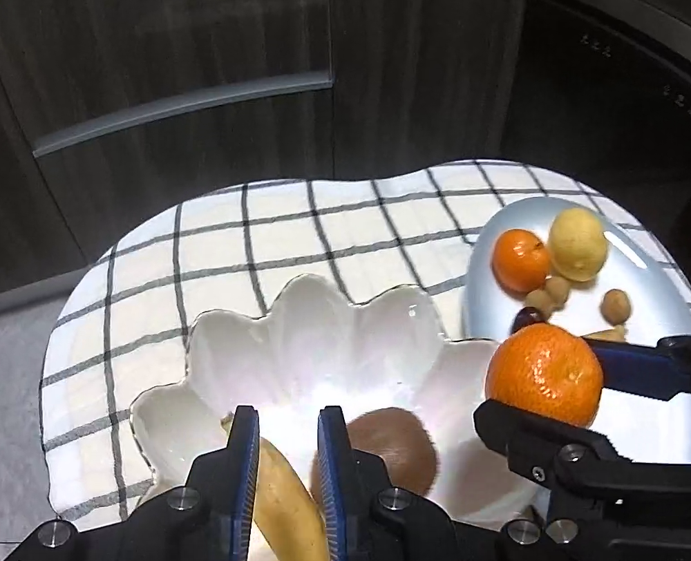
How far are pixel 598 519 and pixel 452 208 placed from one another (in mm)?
337

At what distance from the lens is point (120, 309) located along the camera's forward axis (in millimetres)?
296

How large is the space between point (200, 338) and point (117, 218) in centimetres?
73.0

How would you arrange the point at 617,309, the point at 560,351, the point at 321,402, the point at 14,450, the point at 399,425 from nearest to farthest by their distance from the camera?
1. the point at 560,351
2. the point at 399,425
3. the point at 321,402
4. the point at 617,309
5. the point at 14,450

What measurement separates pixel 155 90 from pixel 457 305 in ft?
2.100

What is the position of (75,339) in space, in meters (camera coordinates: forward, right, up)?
(0.274, -0.205, -0.043)

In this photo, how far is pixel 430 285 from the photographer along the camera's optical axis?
323mm

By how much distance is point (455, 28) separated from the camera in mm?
728

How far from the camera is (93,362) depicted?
26.2cm

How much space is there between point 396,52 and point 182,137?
0.445 m

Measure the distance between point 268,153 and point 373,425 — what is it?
0.729m

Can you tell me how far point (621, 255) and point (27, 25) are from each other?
86.4 cm

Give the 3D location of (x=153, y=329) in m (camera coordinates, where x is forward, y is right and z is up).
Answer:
(0.285, -0.139, -0.035)

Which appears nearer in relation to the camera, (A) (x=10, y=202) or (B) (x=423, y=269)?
(B) (x=423, y=269)

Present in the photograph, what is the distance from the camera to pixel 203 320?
214 millimetres

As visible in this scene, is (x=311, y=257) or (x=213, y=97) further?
(x=213, y=97)

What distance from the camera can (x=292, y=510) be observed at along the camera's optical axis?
0.178 m

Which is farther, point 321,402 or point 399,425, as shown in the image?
point 321,402

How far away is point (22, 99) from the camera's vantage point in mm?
536

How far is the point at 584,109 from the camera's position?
2.124ft

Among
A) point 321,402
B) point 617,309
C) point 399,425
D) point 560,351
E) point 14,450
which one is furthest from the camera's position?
point 14,450

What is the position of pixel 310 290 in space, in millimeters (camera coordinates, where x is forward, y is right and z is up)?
(240, -20, -6)

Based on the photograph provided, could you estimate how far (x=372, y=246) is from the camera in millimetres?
348
